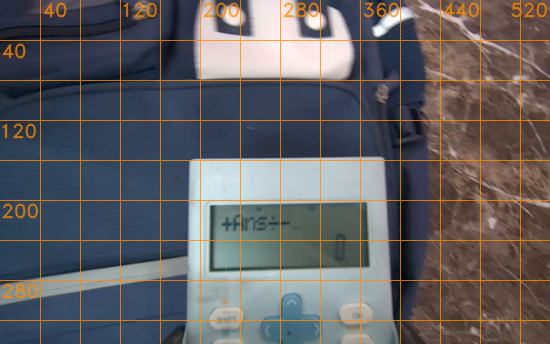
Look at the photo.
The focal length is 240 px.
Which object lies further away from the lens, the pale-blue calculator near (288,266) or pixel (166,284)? Pixel (166,284)
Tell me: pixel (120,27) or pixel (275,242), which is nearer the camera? Pixel (275,242)
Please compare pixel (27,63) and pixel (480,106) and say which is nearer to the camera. Pixel (27,63)
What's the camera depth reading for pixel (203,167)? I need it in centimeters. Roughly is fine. 9 centimeters
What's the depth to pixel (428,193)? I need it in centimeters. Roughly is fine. 20 centimeters
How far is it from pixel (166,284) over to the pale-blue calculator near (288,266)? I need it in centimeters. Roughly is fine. 8 centimeters
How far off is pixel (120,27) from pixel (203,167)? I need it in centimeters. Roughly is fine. 14 centimeters
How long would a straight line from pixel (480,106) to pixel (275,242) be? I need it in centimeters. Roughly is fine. 31 centimeters
